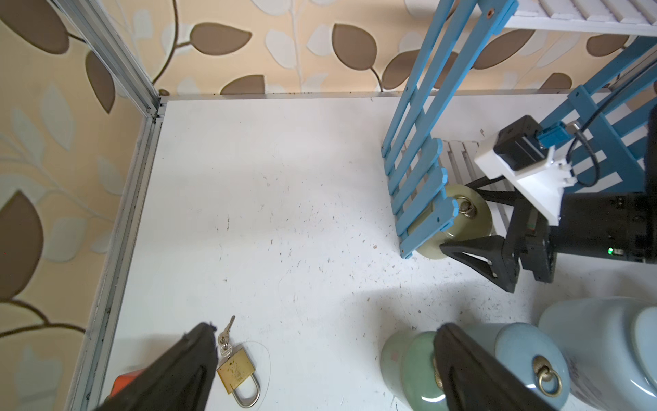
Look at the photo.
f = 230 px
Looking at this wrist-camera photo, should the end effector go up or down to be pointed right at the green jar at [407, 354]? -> down
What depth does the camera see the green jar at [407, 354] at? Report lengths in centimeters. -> 24.5 centimetres
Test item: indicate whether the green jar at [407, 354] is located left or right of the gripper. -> right
